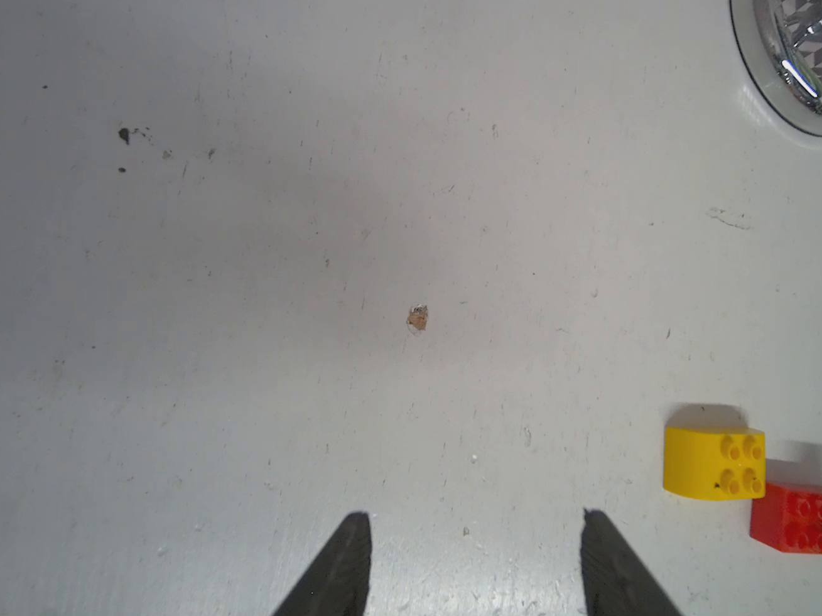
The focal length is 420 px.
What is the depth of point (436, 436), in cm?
19.3
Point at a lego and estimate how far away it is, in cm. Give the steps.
Position in the image: (713, 458)
Edges: (665, 463), (765, 465)
Span in the image = √((765 − 665)² + (465 − 463)²) = 100 px
Real span ≈ 5.6 cm
Depth = focal length × real span ÷ span in the image = 420 × 5.6 ÷ 100 = 23.5 cm
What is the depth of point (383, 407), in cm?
18.7
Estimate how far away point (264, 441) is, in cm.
17.0
